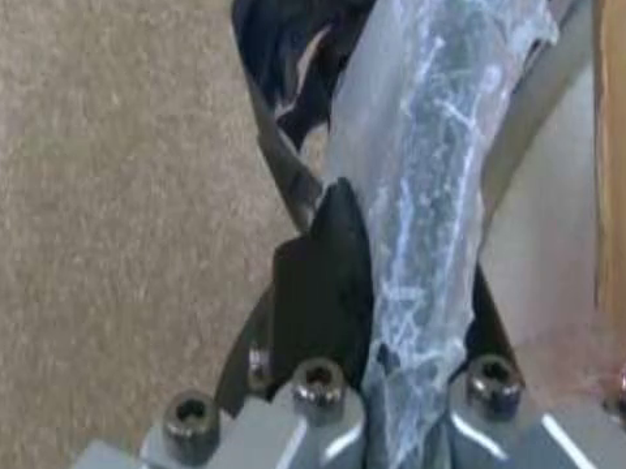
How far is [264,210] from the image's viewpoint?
48.3cm

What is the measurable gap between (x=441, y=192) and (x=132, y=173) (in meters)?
0.405

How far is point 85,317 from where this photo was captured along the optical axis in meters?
0.431

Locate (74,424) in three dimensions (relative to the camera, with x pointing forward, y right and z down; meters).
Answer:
(0.408, -0.152, 0.091)

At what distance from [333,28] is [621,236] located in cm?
7.4

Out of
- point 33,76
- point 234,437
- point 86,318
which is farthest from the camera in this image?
point 33,76

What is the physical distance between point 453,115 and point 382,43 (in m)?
0.026

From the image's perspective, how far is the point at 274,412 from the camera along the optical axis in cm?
8.7

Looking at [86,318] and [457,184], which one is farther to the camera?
[86,318]

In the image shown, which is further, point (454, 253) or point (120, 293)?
point (120, 293)

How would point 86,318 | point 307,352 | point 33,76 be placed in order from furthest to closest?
point 33,76 → point 86,318 → point 307,352

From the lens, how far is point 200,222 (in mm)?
469

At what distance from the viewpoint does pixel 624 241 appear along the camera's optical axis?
0.137 m

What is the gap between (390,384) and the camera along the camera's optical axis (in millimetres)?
96

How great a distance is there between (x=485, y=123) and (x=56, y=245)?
400 millimetres

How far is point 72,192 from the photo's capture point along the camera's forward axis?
45.6 cm

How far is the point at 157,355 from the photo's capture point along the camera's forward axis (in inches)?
17.04

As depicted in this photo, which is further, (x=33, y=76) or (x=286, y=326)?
(x=33, y=76)

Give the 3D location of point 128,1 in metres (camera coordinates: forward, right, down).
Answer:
(0.516, -0.149, -0.142)

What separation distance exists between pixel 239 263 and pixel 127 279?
0.260 ft

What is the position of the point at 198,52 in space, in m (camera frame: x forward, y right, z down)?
(0.515, -0.092, -0.110)

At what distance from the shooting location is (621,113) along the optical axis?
128 mm
